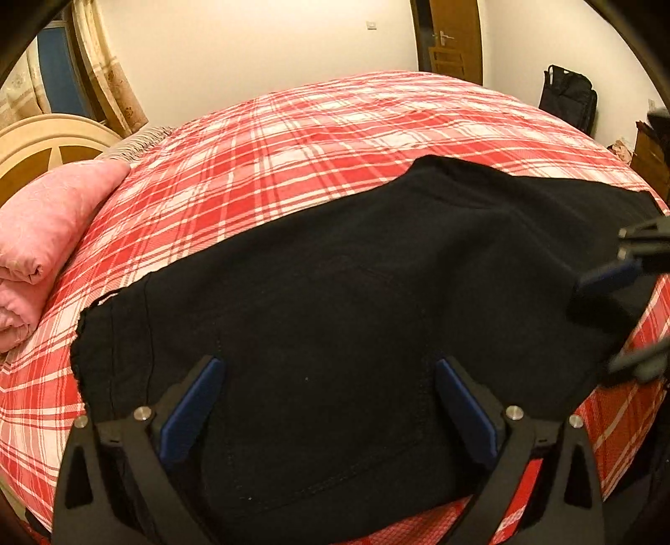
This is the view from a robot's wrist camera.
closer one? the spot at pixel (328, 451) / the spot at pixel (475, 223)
the spot at pixel (328, 451)
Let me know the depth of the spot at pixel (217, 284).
around 15.1 cm
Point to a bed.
(293, 138)
